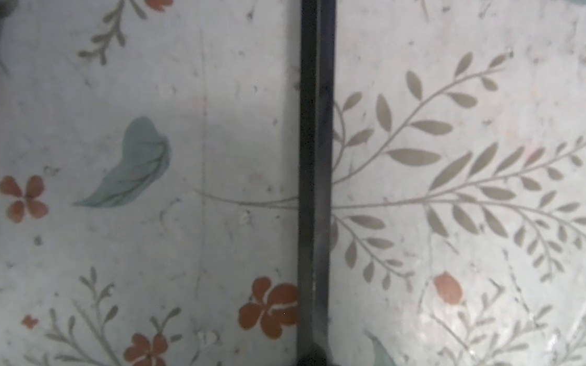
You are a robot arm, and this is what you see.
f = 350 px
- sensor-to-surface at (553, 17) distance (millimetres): 82
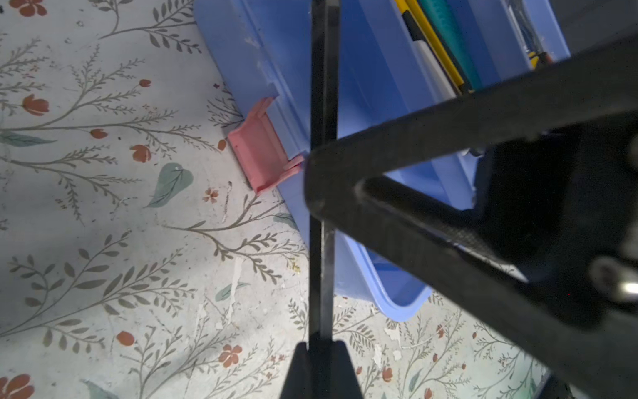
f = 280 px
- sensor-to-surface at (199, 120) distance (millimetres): 206
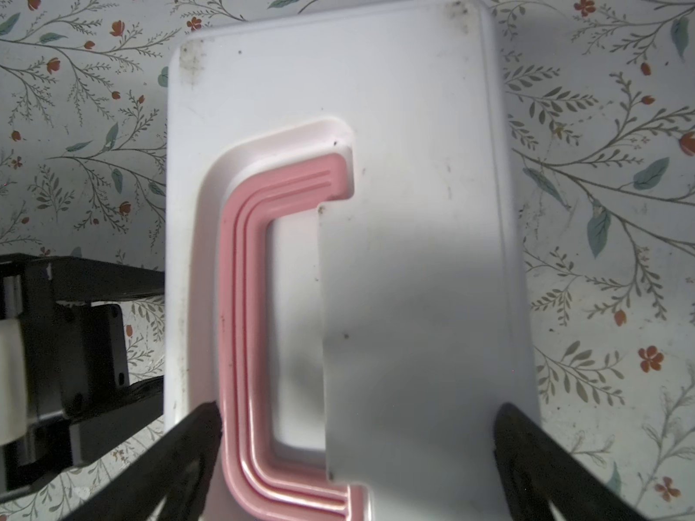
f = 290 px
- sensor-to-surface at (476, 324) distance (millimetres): 94
